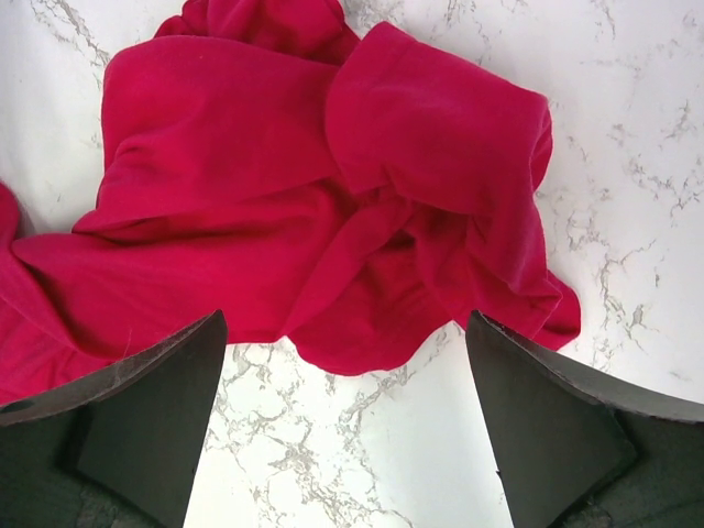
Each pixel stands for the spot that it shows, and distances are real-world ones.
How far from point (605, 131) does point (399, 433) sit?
0.210 metres

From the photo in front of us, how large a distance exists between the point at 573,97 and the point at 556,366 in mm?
187

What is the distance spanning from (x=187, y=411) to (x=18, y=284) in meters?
0.223

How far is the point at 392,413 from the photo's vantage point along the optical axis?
10.62 inches

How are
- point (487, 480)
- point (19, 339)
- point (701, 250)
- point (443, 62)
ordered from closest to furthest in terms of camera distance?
point (443, 62) → point (701, 250) → point (487, 480) → point (19, 339)

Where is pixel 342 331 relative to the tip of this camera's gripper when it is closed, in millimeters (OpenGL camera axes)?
(-2, -18, -102)

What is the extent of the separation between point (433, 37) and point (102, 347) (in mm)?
273

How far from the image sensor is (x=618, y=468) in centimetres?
6.6

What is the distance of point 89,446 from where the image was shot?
73 mm

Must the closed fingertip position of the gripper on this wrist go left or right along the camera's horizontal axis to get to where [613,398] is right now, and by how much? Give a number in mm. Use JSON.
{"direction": "right", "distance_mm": 49}

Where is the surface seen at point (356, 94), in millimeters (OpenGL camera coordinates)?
(3, 78, -195)

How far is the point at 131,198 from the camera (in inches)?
8.64

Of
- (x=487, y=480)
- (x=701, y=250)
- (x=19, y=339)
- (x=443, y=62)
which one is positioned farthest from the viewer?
(x=19, y=339)

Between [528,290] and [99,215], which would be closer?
[528,290]

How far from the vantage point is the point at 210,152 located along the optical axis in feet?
0.678

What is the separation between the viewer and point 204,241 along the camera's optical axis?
0.239 m

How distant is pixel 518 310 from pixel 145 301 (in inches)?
8.40

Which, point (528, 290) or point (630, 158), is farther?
point (630, 158)

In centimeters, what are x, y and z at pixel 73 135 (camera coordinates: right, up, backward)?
(-18.6, 8.7, -28.5)

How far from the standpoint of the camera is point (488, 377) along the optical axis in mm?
127

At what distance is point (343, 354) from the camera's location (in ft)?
0.830

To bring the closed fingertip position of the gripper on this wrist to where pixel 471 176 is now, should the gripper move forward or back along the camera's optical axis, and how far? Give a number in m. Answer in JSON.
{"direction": "forward", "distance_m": 0.033}

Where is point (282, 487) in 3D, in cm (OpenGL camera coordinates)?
(-4.6, -15.3, -29.2)

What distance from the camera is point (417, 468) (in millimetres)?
272

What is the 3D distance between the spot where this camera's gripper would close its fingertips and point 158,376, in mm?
66

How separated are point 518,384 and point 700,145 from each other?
0.656 feet

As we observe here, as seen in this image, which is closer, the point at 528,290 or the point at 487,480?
the point at 528,290
